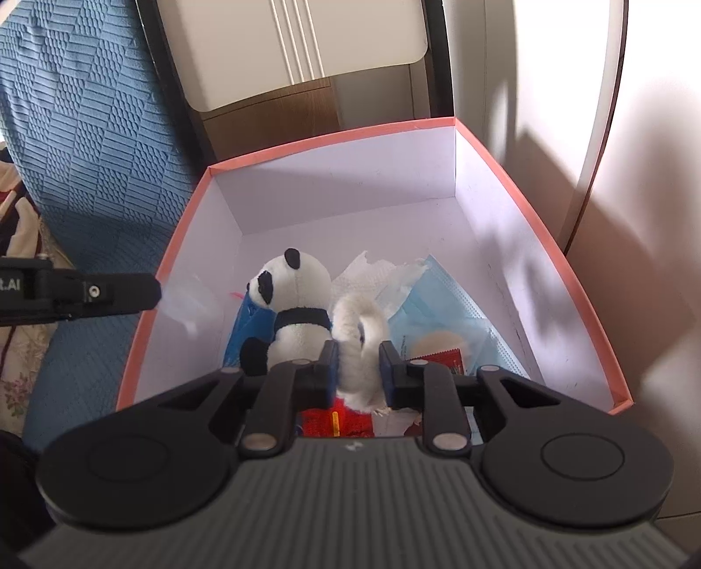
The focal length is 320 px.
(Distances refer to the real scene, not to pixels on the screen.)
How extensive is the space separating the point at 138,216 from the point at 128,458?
1.675 ft

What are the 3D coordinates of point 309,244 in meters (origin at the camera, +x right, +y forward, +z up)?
(-0.058, 0.406, 0.031)

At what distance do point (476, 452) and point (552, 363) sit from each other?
0.693 ft

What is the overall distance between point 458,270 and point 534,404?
28.4cm

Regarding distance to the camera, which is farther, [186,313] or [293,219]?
[293,219]

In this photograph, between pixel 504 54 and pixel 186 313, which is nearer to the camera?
pixel 186 313

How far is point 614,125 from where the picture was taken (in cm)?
20.7

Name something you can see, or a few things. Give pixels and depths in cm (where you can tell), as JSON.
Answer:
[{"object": "blue face mask", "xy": [443, 307], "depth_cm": 27.5}, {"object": "fluffy white ring", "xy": [359, 346]}]

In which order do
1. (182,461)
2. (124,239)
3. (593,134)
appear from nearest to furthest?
(182,461)
(593,134)
(124,239)

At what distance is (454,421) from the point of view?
0.204 ft

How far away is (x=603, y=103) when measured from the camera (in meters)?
0.20

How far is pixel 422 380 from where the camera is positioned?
92mm

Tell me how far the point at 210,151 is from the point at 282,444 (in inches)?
16.23

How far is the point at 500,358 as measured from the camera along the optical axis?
24.4 cm

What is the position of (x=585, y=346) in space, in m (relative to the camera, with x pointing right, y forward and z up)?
(0.144, 0.162, -0.048)

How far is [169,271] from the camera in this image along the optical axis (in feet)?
0.83

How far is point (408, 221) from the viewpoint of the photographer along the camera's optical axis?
15.92 inches

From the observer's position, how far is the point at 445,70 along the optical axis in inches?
13.14
